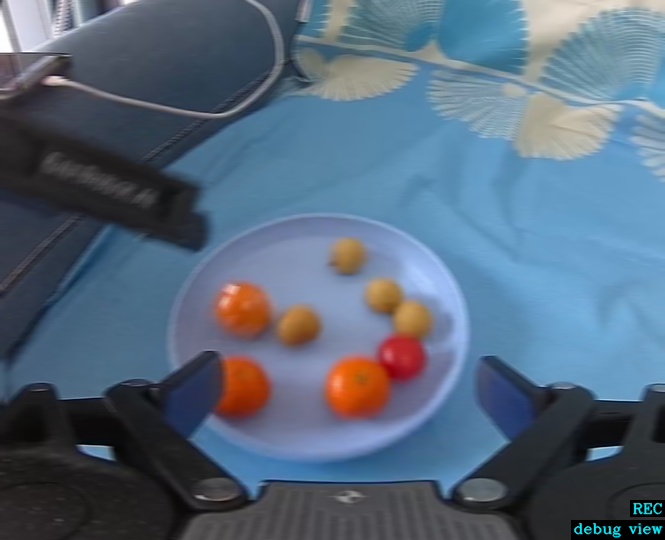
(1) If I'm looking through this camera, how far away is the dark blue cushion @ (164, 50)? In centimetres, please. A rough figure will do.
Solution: Looks like 40cm.
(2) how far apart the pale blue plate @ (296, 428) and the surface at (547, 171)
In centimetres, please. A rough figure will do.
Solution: They're about 35cm apart.
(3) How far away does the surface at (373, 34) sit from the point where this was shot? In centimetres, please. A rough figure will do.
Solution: Close to 56cm.
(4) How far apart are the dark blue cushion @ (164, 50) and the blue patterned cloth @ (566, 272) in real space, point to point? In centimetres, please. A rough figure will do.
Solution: They're about 43cm apart.
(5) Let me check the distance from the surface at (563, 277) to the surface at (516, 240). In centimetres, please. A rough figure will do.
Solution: The distance is about 5cm.
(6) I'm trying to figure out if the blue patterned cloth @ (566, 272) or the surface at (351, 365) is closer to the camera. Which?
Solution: The surface at (351, 365).
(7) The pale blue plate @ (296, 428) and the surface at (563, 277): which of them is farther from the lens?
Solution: Probably the surface at (563, 277).
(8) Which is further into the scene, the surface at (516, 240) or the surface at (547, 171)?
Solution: The surface at (547, 171) lies farther out.
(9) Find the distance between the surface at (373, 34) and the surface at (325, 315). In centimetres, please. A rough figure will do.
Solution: My estimate is 44cm.
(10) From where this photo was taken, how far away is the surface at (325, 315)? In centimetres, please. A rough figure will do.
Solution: Approximately 31cm.
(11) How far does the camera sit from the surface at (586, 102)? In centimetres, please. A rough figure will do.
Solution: About 47cm.
